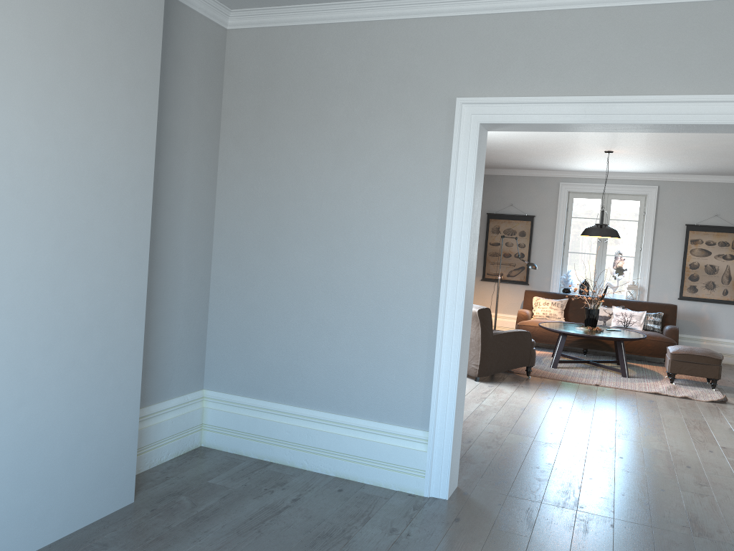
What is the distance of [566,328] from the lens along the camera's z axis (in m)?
7.95

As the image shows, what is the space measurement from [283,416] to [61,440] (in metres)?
1.42

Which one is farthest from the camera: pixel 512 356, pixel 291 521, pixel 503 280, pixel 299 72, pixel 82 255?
pixel 503 280

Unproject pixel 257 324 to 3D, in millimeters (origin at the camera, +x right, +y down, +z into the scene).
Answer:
(-682, 332, 3963)

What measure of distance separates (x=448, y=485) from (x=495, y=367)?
3.39 metres

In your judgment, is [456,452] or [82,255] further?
[456,452]

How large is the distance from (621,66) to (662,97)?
263 millimetres

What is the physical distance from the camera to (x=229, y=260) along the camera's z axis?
4031mm

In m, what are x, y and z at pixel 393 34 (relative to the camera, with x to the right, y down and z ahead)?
(0.15, -1.34, 3.60)

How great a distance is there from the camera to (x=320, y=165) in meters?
3.78

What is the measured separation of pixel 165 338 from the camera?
372 centimetres

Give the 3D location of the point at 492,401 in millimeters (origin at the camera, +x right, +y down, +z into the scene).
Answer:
(1159, 1204, 5892)

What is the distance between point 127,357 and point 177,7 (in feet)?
6.44

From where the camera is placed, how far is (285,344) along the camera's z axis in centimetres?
389

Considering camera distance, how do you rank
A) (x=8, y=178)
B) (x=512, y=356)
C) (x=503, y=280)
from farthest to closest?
(x=503, y=280)
(x=512, y=356)
(x=8, y=178)

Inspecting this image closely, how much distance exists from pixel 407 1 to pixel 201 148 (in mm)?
1488

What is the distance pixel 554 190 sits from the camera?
10.2 m

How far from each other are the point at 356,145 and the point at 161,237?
123cm

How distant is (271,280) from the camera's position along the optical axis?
392 centimetres

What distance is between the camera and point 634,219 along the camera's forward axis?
985 cm

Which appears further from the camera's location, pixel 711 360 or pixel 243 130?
pixel 711 360

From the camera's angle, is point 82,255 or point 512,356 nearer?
point 82,255

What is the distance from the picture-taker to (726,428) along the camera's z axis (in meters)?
5.55
